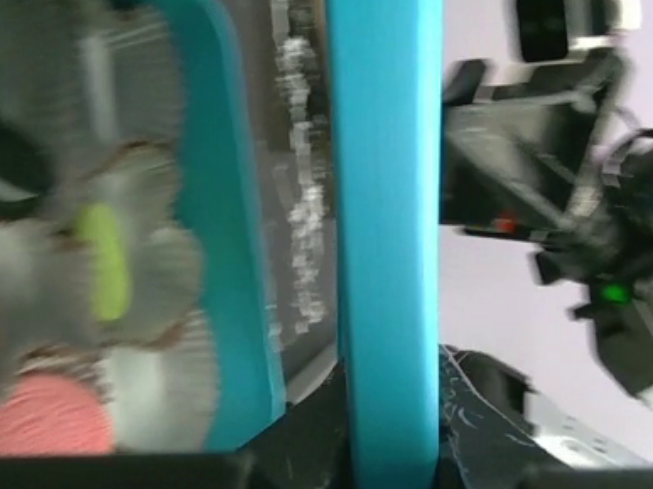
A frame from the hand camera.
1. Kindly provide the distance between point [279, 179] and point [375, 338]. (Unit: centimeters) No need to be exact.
39 centimeters
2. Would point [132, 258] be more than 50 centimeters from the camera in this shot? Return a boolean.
false
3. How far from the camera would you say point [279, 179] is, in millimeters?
460 millimeters
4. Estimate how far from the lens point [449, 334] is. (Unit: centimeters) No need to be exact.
81 centimeters
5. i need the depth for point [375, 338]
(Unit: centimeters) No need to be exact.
8 centimeters
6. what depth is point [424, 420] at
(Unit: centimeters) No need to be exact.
8 centimeters
